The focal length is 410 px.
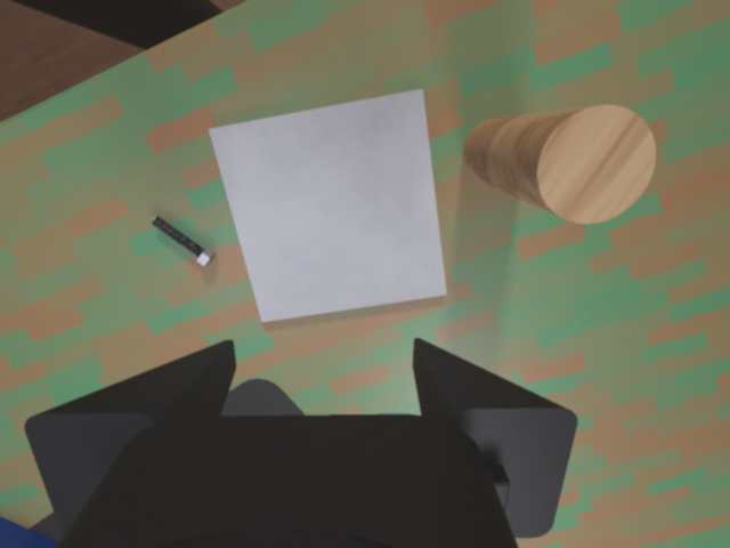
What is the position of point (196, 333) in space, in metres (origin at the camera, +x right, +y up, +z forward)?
(-0.081, -0.029, 0.199)

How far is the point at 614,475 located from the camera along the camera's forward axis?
0.720 feet

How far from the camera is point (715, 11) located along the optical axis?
0.150m

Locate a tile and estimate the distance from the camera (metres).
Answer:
(334, 206), 0.172 metres

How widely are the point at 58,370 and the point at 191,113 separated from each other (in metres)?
0.147

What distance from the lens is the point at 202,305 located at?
19.4 centimetres

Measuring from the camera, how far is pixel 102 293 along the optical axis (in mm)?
193

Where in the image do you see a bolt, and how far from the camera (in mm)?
[185,241], 177 mm

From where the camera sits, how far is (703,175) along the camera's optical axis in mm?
169

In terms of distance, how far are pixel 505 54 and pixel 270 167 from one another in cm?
10.1

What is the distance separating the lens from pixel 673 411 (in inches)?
8.10

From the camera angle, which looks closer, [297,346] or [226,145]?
[226,145]

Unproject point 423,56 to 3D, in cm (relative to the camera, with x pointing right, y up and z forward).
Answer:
(2.3, 8.3, 15.7)

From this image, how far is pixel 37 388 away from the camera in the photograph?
0.211 meters

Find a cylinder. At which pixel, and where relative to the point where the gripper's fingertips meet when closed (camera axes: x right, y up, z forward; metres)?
(566,160), offset (0.058, 0.053, -0.057)

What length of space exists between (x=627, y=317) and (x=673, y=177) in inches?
2.51

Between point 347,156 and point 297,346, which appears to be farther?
point 297,346

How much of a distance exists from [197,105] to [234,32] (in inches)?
1.23

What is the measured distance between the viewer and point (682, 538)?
0.233m

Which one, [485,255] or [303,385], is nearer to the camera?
[485,255]
